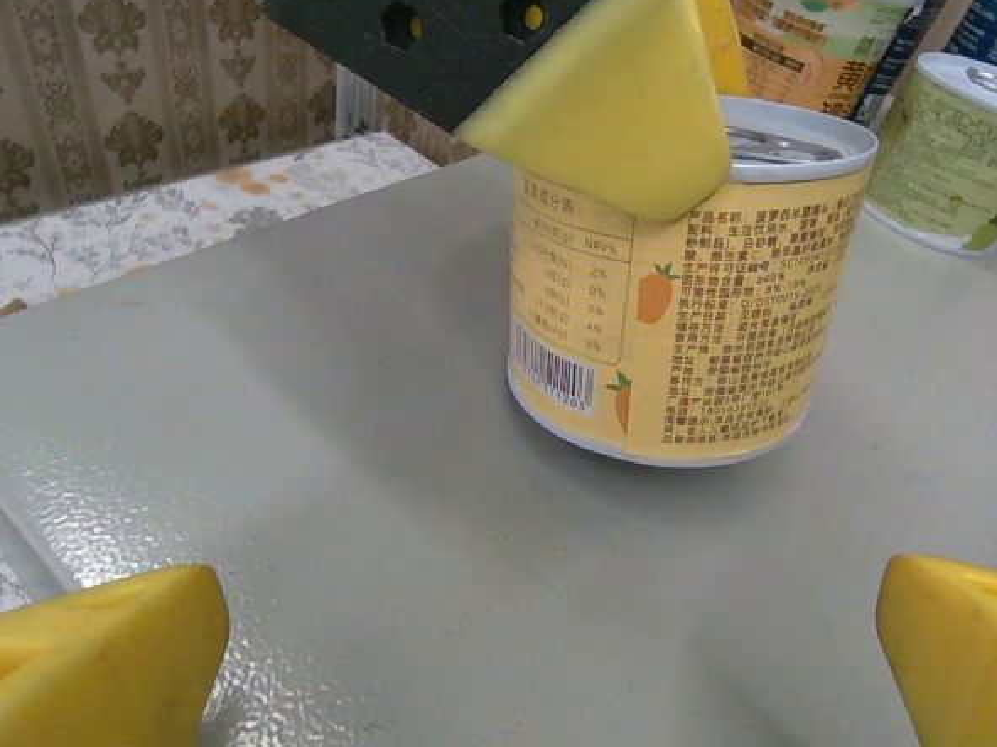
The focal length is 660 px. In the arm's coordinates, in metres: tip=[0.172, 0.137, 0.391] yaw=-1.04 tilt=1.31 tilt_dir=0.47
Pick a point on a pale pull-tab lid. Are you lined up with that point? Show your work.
Pale pull-tab lid: at (759, 147)
Spot straight below the gripper: (511, 681)
Gap right in the image: about 0.034 m
Gap up in the image: about 0.076 m
Image right, in the arm's axes = (cos(yaw), sin(yaw)) = (cos(-1.04), sin(-1.04)) = (0.506, -0.862)
Image up, in the arm's axes = (-sin(yaw), cos(yaw)) = (0.862, 0.506)
Move = gap right * image right + gap up * image up = 0.034 * (0.506, -0.862) + 0.076 * (0.862, 0.506) = (0.083, 0.009) m
New position = tip + move = (0.172, 0.137) + (0.083, 0.009) = (0.255, 0.146) m
Distance to move = sqrt(0.083^2 + 0.009^2) = 0.083 m
Lined up (within 0.02 m)? 0.083 >= 0.02, so no
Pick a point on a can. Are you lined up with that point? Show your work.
Can: at (668, 341)
Spot straight below the gripper: (511, 681)
Gap right in the image: about 0.018 m
Gap up in the image: about 0.041 m
Image right, in the arm's axes = (cos(yaw), sin(yaw)) = (cos(-1.04), sin(-1.04)) = (0.506, -0.862)
Image up, in the arm's axes = (-sin(yaw), cos(yaw)) = (0.862, 0.506)
Move = gap right * image right + gap up * image up = 0.018 * (0.506, -0.862) + 0.041 * (0.862, 0.506) = (0.044, 0.005) m
New position = tip + move = (0.172, 0.137) + (0.044, 0.005) = (0.216, 0.142) m
Distance to move = sqrt(0.044^2 + 0.005^2) = 0.044 m
Lined up (within 0.02 m)? 0.044 >= 0.02, so no
